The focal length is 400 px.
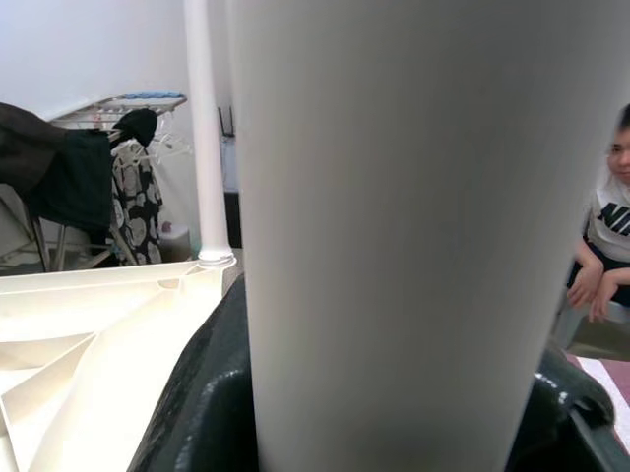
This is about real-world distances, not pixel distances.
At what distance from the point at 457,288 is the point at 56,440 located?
347mm

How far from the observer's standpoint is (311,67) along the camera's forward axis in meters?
0.041

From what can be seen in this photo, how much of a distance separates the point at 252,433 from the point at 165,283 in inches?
20.55

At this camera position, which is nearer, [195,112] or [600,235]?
[195,112]

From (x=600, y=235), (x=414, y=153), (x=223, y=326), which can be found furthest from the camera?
(x=600, y=235)

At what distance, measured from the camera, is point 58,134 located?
0.848 meters

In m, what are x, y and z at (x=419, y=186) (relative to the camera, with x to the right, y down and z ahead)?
(0.011, -0.005, 0.042)

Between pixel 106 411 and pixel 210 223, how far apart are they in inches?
10.48

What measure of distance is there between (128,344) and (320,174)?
438 millimetres

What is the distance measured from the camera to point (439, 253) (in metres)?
0.045

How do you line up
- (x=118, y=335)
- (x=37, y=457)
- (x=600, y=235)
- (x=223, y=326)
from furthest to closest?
1. (x=600, y=235)
2. (x=118, y=335)
3. (x=37, y=457)
4. (x=223, y=326)

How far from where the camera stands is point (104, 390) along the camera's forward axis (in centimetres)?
34.8

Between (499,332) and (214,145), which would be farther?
(214,145)

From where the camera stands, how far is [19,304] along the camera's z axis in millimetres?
491

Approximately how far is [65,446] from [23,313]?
273mm

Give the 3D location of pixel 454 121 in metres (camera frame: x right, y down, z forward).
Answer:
(0.014, -0.011, 0.040)

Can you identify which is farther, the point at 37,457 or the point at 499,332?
the point at 37,457

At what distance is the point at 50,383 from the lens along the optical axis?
0.338 m

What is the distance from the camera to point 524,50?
1.49 inches

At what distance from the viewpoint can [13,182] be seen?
80.4cm

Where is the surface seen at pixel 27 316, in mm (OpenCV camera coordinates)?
(-355, 107, 483)

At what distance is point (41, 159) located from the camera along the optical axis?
0.823 metres

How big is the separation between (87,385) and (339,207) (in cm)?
39.0
